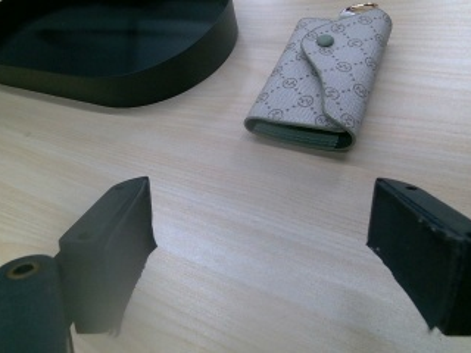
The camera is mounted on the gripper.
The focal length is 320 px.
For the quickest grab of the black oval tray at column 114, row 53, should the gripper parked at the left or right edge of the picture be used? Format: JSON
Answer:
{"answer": "left"}
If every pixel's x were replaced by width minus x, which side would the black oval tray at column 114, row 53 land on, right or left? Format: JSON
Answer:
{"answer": "right"}
